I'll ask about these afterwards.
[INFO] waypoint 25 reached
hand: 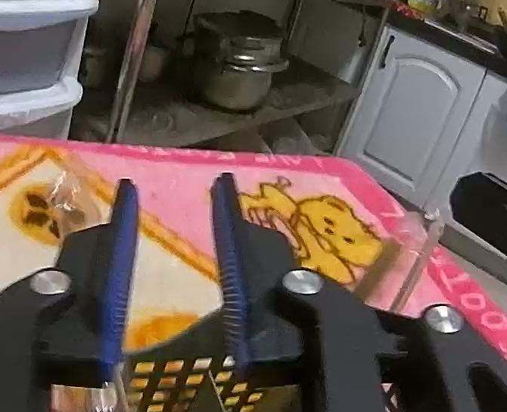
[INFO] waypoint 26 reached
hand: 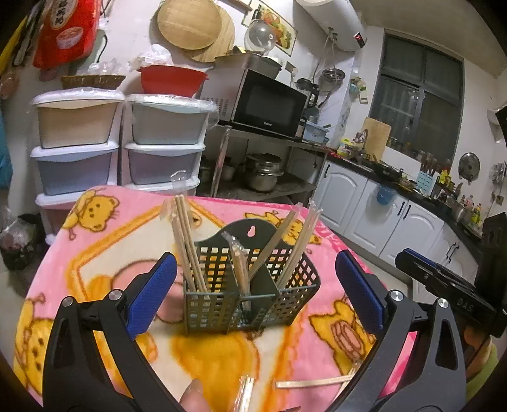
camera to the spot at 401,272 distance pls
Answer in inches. It's about 51.6 inches away.
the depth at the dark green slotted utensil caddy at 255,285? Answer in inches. About 10.7 inches.
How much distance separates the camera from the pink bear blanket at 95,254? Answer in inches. I'd estimate 11.1 inches.
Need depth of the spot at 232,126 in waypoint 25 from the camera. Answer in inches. It's about 43.0 inches away.
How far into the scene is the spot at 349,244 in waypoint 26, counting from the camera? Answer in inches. That's 65.0 inches.
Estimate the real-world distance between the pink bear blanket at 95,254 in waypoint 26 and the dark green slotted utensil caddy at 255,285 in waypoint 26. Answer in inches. About 12.3 inches, straight-line.
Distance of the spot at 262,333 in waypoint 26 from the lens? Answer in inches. I'd estimate 10.1 inches.
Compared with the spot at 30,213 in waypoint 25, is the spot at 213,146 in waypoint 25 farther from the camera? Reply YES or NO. YES
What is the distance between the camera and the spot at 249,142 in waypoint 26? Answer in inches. It's about 56.6 inches away.
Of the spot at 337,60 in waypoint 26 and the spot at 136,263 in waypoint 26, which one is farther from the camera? That would be the spot at 337,60 in waypoint 26.
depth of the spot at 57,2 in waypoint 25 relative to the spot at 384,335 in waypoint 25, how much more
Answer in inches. That's about 19.9 inches.
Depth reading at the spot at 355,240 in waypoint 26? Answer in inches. Approximately 63.4 inches.
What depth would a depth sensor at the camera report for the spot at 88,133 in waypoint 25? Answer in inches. Its depth is about 33.2 inches.
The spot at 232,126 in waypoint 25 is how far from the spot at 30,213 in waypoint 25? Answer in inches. About 28.6 inches apart.
